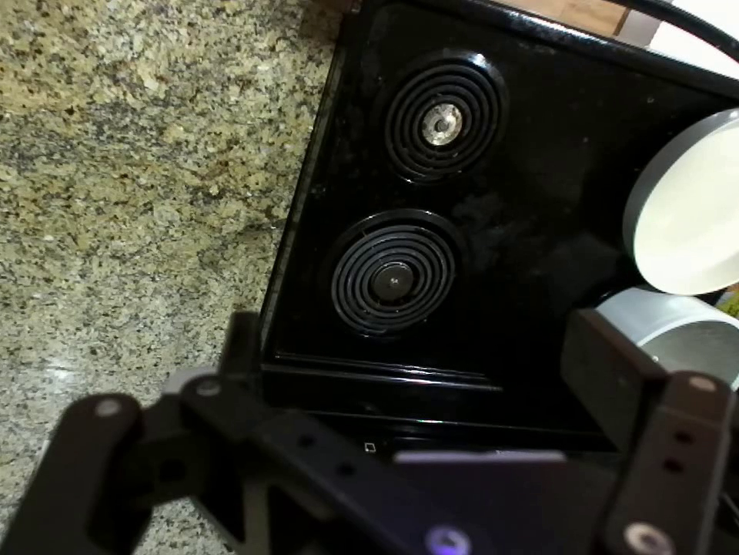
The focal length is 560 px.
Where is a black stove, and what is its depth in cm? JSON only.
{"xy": [501, 116], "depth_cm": 71.1}
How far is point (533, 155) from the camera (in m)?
0.75
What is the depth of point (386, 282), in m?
0.82
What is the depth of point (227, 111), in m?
0.71
